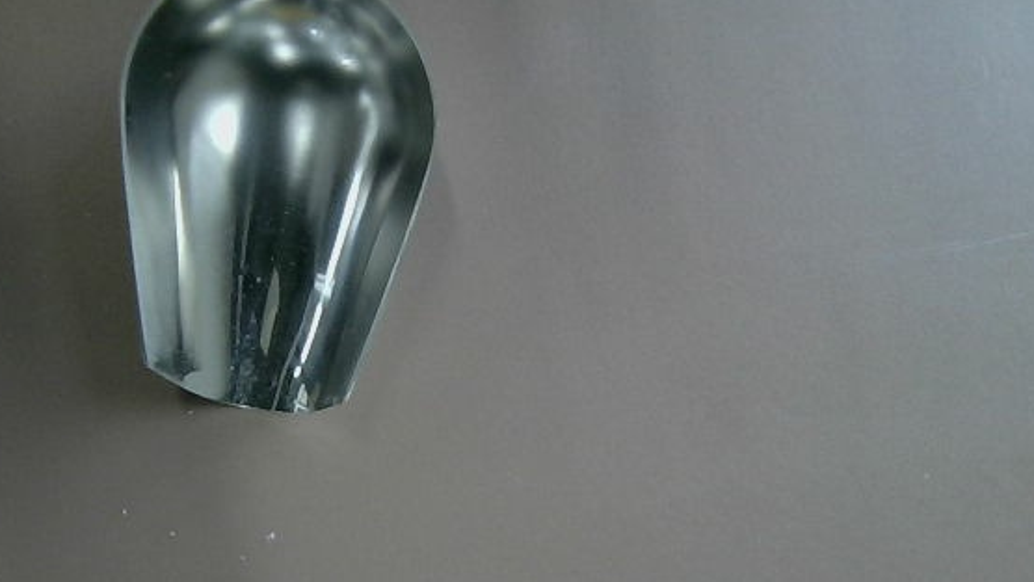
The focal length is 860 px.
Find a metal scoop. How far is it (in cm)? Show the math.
Position in the image: (278, 99)
Endpoints: (125, 171), (424, 171)
Size in pixels = 424 - 125 = 299 px
Actual size ~ 9.4 cm
Depth = focal length * actual size / size in pixels = 860 * 9.4 / 299 = 27.0 cm
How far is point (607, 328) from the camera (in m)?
0.318
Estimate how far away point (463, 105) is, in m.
0.308
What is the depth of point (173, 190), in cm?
27.5
